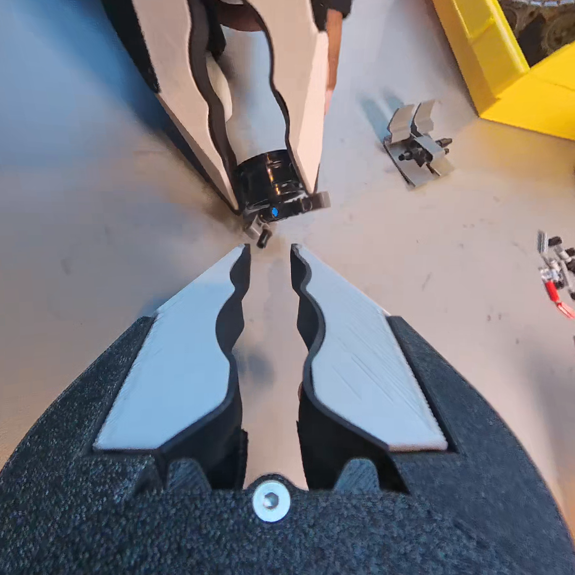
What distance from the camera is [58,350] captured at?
0.130m

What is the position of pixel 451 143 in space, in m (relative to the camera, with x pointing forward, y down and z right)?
(0.291, -0.124, 0.139)

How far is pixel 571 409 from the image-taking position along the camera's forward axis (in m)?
0.242

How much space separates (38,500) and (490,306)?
26.4cm

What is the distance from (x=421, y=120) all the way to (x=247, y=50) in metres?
0.139

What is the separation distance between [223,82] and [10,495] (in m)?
0.198

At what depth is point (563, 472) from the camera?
21.9 centimetres

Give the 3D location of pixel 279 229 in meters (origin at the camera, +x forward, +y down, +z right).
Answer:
(0.191, -0.033, -0.004)

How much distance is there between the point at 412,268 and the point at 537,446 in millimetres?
134

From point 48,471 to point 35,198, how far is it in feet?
0.429

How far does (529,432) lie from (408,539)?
8.79 inches

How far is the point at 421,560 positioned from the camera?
0.047 meters

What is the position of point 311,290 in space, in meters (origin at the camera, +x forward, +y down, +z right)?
(0.106, 0.001, 0.007)

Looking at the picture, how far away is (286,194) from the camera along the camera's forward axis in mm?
158

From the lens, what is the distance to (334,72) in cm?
18.5

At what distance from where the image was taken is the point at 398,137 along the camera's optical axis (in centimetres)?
25.0

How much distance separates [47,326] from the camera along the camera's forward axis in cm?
13.1

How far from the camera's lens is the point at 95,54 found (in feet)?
0.580
